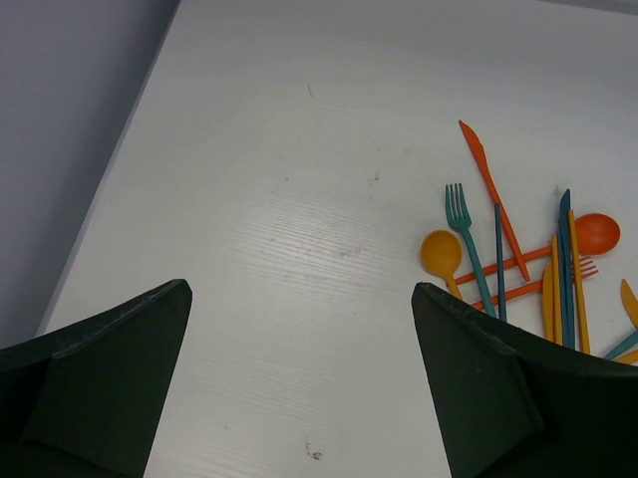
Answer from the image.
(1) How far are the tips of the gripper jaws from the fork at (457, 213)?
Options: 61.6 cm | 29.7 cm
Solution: 29.7 cm
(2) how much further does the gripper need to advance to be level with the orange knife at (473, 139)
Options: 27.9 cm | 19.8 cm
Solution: 27.9 cm
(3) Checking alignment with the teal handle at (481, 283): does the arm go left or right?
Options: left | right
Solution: right
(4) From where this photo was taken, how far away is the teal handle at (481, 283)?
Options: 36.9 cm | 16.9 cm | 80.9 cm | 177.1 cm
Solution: 36.9 cm
